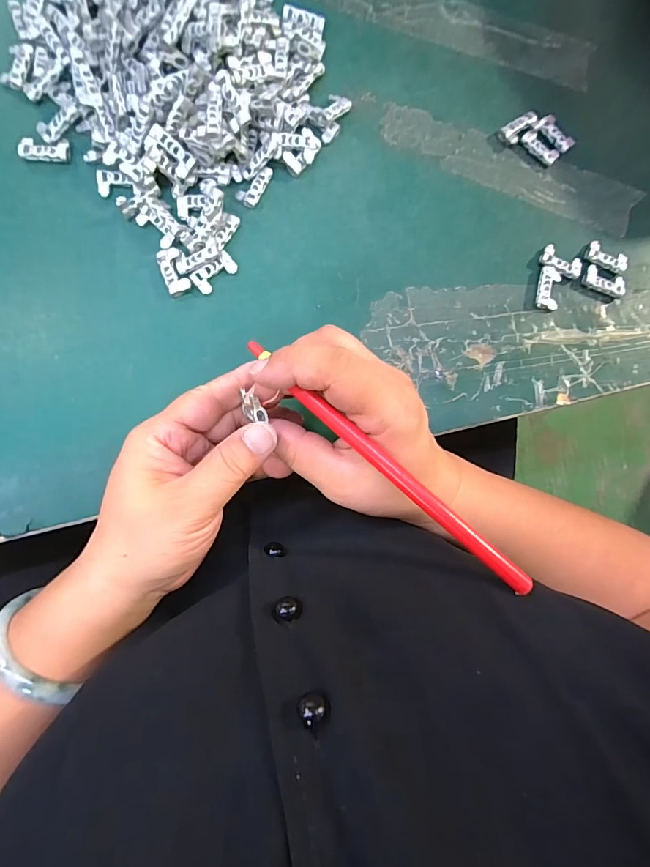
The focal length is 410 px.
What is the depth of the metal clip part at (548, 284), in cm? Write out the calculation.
Opposite edges: (551, 266), (545, 310)
True span ≈ 3.3 cm
Apparent span = sqrt((551 - 545)^2 + (310 - 266)^2) = 44 px
Distance from the camera = focal length * true span / apparent span = 410 * 3.3 / 44 = 30.8 cm
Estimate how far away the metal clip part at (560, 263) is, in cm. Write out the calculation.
Opposite edges: (541, 252), (581, 273)
True span ≈ 3.2 cm
Apparent span = sqrt((581 - 541)^2 + (273 - 252)^2) = 45 px
Distance from the camera = focal length * true span / apparent span = 410 * 3.2 / 45 = 29.2 cm
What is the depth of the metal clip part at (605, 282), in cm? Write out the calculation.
Opposite edges: (583, 275), (625, 292)
True span ≈ 3.3 cm
Apparent span = sqrt((625 - 583)^2 + (292 - 275)^2) = 45 px
Distance from the camera = focal length * true span / apparent span = 410 * 3.3 / 45 = 30.1 cm
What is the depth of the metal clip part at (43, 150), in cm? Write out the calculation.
Opposite edges: (17, 148), (70, 152)
True span ≈ 3.6 cm
Apparent span = sqrt((70 - 17)^2 + (152 - 148)^2) = 53 px
Distance from the camera = focal length * true span / apparent span = 410 * 3.6 / 53 = 27.8 cm
